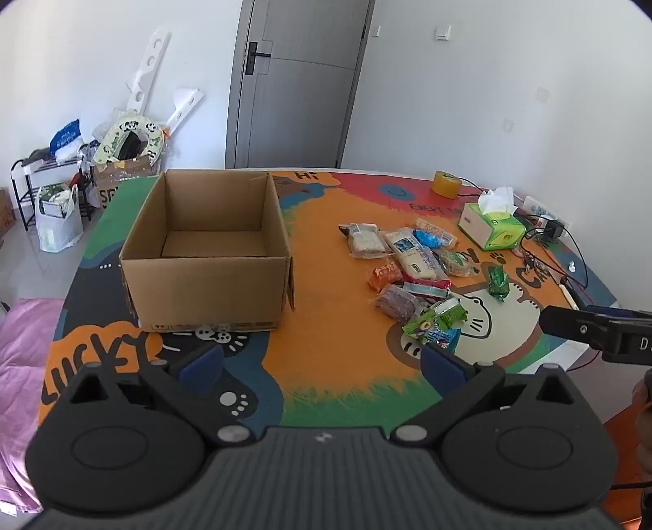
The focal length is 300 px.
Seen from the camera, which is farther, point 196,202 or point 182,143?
point 182,143

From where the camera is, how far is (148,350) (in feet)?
0.862

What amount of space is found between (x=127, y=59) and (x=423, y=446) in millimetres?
2108

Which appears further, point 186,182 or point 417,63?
point 417,63

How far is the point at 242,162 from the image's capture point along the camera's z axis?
76.89 inches

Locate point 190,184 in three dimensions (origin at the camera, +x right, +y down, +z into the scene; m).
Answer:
(-0.181, -0.122, 0.372)

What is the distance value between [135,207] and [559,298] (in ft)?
2.738

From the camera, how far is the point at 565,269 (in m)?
0.583

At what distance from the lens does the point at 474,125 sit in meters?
1.026

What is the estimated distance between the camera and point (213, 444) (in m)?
0.055

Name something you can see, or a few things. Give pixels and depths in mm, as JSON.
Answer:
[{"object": "cardboard box", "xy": [208, 248], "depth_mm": 390}]

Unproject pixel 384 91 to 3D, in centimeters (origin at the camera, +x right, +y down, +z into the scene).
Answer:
(36.5, -109.6, 156.1)

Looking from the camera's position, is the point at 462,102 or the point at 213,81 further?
the point at 213,81

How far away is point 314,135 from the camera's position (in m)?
2.005

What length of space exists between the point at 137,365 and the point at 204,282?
0.115 meters

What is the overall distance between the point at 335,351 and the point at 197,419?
256 millimetres

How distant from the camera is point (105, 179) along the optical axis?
1.352 m

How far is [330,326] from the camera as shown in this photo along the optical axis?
336 mm
